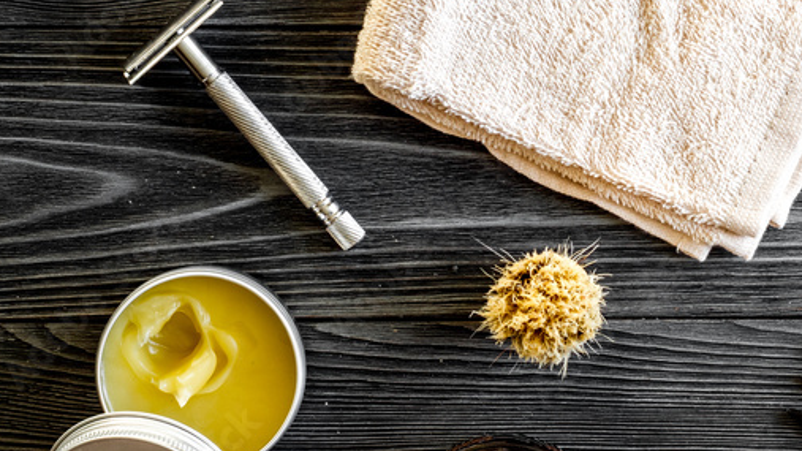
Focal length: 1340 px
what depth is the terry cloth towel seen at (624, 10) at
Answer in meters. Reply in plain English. The terry cloth towel seen at (624, 10) has a depth from the camera of 0.47 m.
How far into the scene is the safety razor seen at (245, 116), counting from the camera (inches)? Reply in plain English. Relative to the camera, the safety razor seen at (245, 116) sits at a depth of 18 in.
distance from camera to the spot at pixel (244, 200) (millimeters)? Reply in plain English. The spot at pixel (244, 200) appears at a camera distance of 489 mm.
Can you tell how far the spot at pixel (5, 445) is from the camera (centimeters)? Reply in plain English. The spot at pixel (5, 445) is at a depth of 49 cm.
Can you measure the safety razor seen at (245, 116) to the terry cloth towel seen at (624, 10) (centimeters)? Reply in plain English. Straight-line distance, the safety razor seen at (245, 116) to the terry cloth towel seen at (624, 10): 14 cm.
